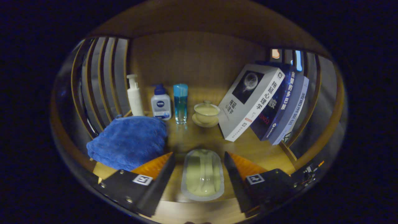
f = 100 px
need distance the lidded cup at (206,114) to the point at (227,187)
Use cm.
21.7 cm.

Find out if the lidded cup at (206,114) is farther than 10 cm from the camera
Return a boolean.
True

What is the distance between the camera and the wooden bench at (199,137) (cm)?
27.9 cm.

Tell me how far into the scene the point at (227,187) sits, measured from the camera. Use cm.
14.6 cm.

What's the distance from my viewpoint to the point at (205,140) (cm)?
26.9 cm.

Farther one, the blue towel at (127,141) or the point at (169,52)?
The point at (169,52).

